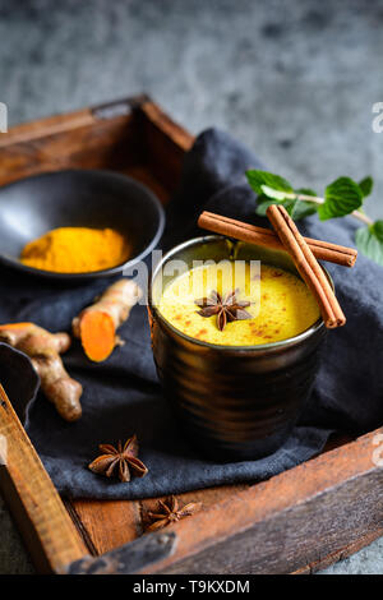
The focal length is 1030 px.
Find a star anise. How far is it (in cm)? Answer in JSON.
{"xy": [119, 461], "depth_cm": 48.1}
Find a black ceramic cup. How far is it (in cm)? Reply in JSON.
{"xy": [232, 374], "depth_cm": 44.2}
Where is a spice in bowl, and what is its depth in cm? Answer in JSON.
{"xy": [77, 250], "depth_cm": 59.4}
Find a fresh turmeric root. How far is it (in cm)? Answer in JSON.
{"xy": [106, 319], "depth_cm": 55.2}
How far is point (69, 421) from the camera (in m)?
0.511
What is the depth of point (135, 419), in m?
0.511
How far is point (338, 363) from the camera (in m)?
0.512
